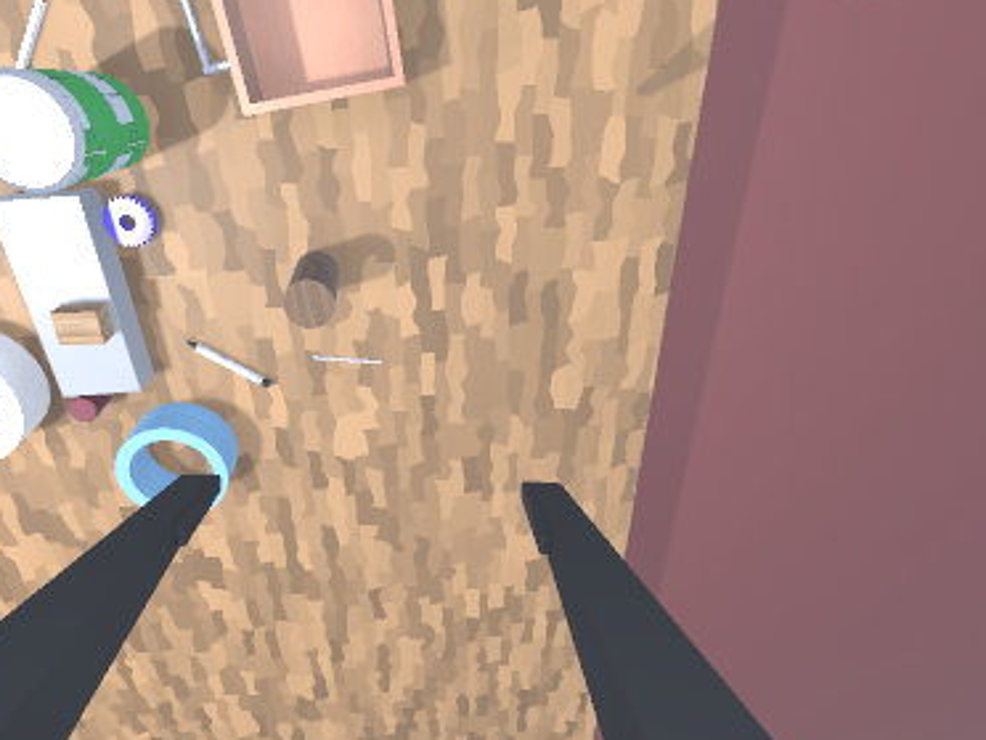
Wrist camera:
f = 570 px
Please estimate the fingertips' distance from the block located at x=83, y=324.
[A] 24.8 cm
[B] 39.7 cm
B
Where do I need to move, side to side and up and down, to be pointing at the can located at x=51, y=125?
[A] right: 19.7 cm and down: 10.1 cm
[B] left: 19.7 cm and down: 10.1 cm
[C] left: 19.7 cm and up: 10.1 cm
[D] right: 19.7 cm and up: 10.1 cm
C
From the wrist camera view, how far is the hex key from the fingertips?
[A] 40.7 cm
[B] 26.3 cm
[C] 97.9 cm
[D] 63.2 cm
A
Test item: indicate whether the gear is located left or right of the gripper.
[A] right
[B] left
B
